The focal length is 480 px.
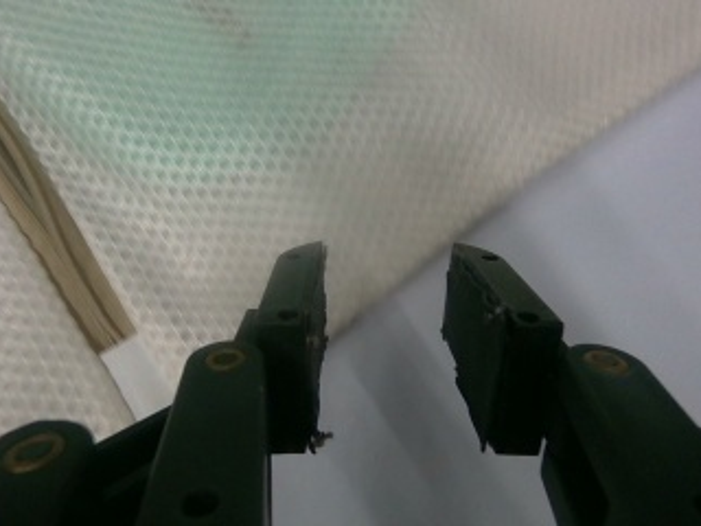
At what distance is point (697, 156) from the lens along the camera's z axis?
161mm

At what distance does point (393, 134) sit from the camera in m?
0.150

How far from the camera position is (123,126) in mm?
142

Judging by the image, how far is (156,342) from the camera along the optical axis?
132 mm

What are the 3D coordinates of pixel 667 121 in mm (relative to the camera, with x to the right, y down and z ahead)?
(106, -48, 162)

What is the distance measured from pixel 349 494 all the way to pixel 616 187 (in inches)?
5.02

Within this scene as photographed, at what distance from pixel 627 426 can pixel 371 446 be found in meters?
0.090

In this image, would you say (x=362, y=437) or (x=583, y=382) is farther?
(x=362, y=437)

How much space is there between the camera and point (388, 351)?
14.1 centimetres

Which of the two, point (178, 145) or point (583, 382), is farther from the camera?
point (178, 145)

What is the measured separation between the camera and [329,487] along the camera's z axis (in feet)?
0.437

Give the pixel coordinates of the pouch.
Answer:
(204,141)

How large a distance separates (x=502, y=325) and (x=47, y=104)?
0.144m

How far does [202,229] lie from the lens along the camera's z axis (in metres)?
0.139

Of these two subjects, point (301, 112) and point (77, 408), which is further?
point (301, 112)

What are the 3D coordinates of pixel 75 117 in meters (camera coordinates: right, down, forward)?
(-0.083, -0.044, 0.140)

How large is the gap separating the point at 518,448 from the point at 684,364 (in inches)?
4.19

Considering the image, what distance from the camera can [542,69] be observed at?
0.520 ft
